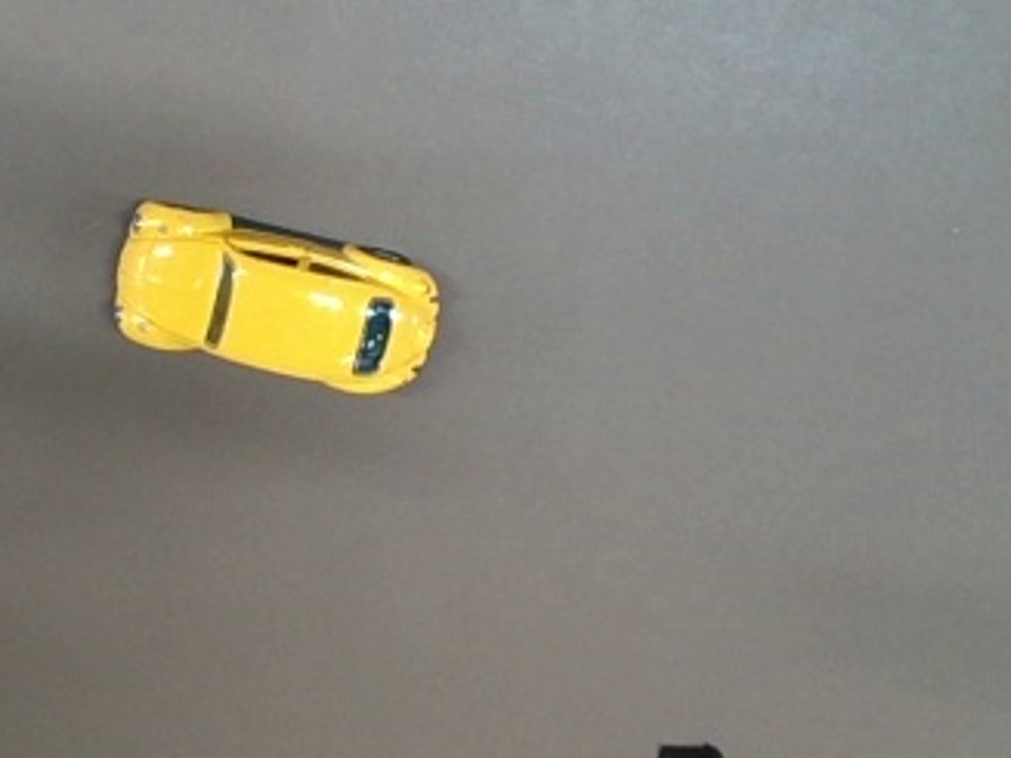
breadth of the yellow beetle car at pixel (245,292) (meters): 0.046
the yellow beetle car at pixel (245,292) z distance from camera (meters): 0.368
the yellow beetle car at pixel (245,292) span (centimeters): 10.4
